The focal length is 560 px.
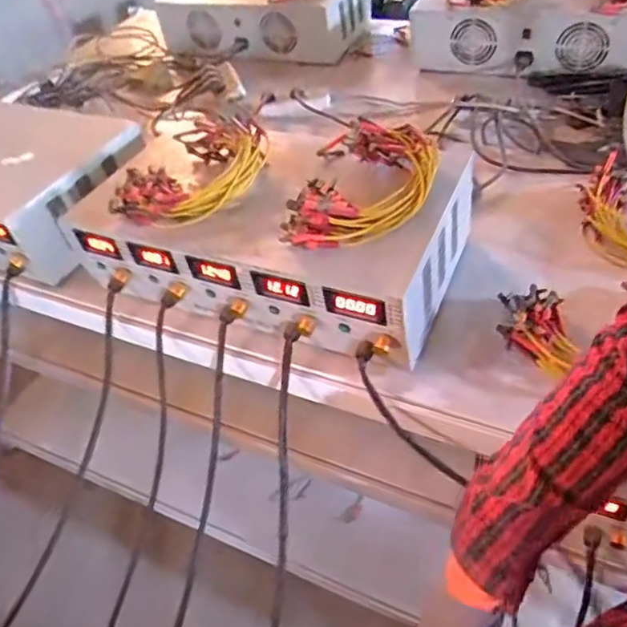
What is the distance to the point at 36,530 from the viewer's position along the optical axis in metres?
1.653

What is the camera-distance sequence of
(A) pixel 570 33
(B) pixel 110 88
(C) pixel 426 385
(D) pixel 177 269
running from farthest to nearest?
(B) pixel 110 88
(A) pixel 570 33
(D) pixel 177 269
(C) pixel 426 385

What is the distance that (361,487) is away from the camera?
0.894m

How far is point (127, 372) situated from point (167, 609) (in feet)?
2.627

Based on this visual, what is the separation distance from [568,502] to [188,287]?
0.528 meters

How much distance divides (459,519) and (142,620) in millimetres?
1274

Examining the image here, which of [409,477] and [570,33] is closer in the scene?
[409,477]

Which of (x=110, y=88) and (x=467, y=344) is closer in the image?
(x=467, y=344)

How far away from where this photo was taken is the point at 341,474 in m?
0.899

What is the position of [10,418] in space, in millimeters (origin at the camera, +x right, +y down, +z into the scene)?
(-865, 296, 1699)

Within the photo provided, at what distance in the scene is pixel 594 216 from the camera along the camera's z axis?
30.55 inches

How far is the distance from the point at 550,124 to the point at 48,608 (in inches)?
64.14

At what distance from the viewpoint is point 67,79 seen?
1.462 meters

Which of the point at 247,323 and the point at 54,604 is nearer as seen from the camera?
the point at 247,323

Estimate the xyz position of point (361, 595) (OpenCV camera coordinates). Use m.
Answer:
(0.113, 0.645, 1.359)

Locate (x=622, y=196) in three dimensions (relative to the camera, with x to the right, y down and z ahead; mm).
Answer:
(484, -184, 844)

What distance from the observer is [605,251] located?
773 mm

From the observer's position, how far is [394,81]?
1.389 meters

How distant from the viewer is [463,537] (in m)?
0.472

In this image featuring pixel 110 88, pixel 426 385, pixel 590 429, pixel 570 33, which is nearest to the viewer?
pixel 590 429

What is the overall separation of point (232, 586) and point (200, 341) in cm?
93.0

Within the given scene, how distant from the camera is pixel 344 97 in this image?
1.210 m

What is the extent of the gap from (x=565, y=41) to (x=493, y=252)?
0.602 metres
